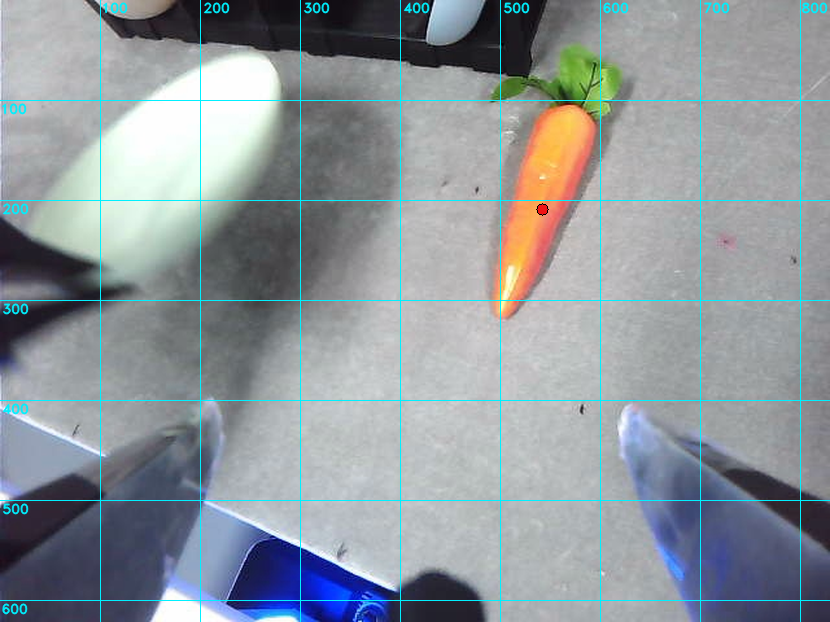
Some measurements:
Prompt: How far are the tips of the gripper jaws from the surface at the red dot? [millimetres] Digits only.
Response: 248

